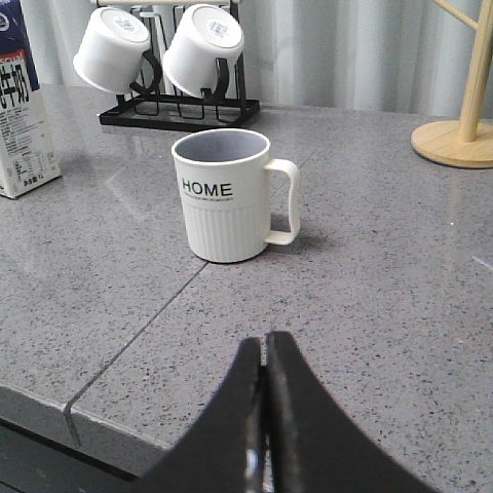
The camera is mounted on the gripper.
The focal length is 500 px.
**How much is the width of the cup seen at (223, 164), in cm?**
10.0 centimetres

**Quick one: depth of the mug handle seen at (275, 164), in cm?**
41.4 centimetres

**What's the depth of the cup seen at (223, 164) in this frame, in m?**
0.392 metres

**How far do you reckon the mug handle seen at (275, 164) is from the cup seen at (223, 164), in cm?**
4.7 centimetres

